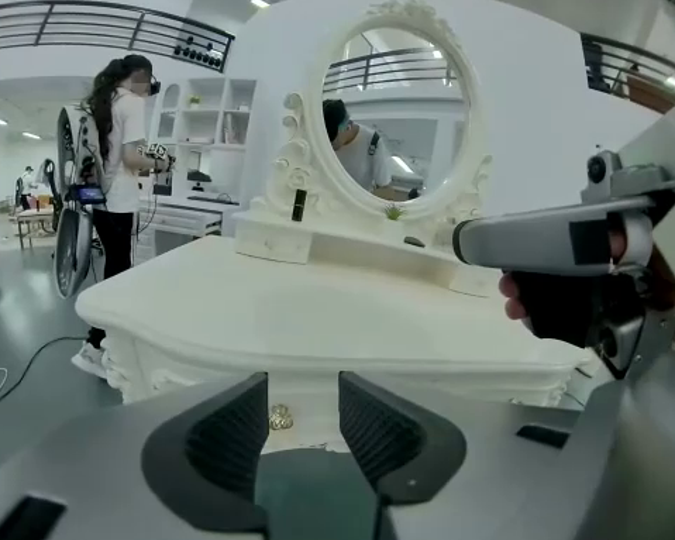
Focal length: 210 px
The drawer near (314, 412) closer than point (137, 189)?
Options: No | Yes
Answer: Yes
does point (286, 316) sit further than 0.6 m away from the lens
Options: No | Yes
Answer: No
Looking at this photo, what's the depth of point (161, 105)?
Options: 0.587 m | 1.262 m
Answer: 1.262 m
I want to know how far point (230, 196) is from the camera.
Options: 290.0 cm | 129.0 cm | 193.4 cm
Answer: 193.4 cm
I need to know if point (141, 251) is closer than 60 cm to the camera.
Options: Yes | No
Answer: No
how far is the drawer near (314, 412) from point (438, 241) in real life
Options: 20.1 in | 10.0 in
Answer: 20.1 in
